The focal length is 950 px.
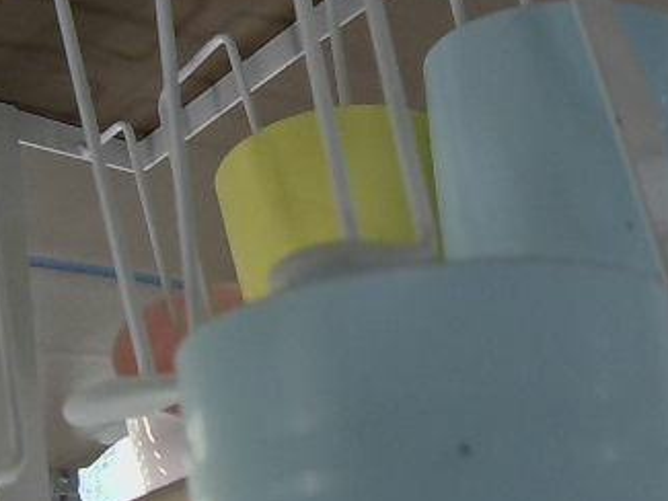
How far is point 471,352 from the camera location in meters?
0.097

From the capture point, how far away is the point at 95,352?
24.72 inches

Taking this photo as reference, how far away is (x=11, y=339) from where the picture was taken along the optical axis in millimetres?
259

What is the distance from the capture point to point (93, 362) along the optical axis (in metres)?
0.644

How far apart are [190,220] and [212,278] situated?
13.32 inches

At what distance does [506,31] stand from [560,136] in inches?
1.15

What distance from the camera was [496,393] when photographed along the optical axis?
96 millimetres

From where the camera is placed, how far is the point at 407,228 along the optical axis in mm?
256

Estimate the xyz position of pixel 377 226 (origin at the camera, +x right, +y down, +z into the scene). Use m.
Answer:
(0.012, -0.006, 0.253)

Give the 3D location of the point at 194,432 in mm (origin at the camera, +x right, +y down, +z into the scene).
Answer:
(-17, 22, 116)

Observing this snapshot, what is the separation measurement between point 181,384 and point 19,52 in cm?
25.0

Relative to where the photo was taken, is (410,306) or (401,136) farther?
(401,136)

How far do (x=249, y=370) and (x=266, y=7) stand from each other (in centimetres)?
25.4

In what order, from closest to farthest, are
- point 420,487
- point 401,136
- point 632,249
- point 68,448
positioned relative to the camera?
point 420,487 → point 401,136 → point 632,249 → point 68,448

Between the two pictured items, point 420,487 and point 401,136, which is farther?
point 401,136

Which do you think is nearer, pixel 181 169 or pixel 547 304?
pixel 547 304

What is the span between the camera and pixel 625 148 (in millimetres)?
171

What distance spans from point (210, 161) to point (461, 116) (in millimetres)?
215

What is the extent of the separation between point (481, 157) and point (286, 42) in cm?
14.5

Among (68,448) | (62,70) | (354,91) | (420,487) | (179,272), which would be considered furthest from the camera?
(68,448)

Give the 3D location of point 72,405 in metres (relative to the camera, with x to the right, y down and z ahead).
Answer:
(-0.051, 0.031, 0.192)

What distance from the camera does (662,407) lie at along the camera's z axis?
0.109 meters

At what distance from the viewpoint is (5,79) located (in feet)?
1.150
